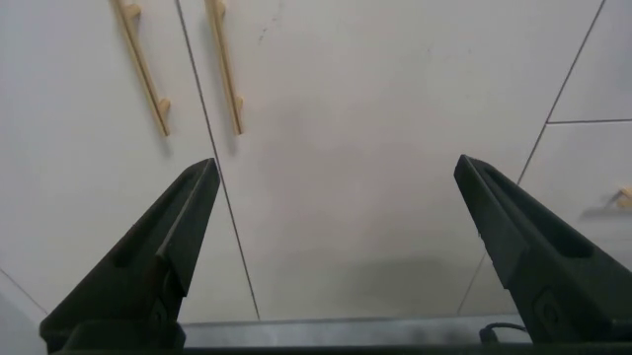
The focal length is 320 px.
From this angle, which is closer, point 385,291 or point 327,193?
point 327,193

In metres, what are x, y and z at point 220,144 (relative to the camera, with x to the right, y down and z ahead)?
(-0.111, -0.044, 0.373)

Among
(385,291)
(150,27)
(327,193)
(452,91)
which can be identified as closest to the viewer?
(150,27)

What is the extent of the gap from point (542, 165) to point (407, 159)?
0.606ft

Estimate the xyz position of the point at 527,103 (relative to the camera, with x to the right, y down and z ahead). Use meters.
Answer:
(0.239, -0.089, 0.354)

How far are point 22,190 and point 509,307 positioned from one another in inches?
33.87

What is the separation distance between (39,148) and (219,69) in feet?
0.82

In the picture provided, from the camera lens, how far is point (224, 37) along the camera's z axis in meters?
0.29

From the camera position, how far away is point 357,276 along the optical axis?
55.9 cm

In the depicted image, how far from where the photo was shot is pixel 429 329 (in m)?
0.73

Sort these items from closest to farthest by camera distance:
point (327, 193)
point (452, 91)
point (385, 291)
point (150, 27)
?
point (150, 27), point (452, 91), point (327, 193), point (385, 291)

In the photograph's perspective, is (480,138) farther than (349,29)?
Yes

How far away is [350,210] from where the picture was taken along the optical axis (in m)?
0.45

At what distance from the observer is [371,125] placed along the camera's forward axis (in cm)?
36.5

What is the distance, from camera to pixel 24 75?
1.019 ft

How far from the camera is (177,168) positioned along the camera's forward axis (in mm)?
392

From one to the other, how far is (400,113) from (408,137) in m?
0.04

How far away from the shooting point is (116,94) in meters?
0.33

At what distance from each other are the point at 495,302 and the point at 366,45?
0.59 meters

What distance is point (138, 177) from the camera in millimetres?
399

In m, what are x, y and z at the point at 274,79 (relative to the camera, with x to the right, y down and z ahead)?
(-0.042, -0.105, 0.324)

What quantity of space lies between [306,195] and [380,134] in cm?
12.9

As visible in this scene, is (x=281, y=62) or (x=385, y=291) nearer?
(x=281, y=62)
